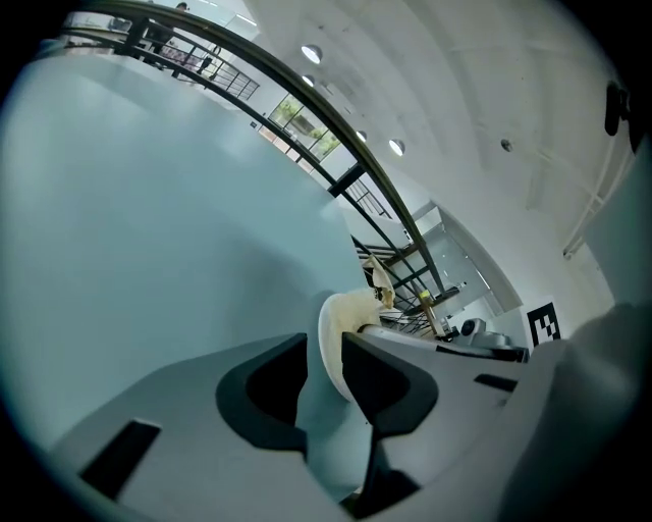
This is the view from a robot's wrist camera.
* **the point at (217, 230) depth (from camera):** 15.1 centimeters
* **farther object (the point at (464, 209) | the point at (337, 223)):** the point at (464, 209)
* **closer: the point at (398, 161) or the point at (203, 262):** the point at (203, 262)
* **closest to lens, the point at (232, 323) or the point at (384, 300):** the point at (232, 323)
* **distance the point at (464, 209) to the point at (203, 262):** 438.3 centimeters
